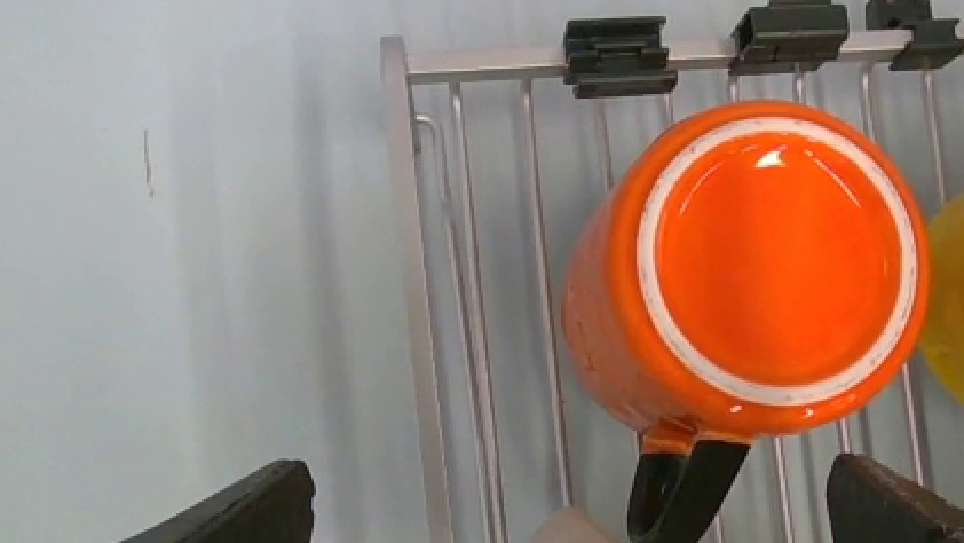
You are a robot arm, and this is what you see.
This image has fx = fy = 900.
Which side border of the image, right or left, has more space between it and the orange cup?
left
To slide the orange cup to the nearest side edge of the photo, which way should it move, right or left?
right
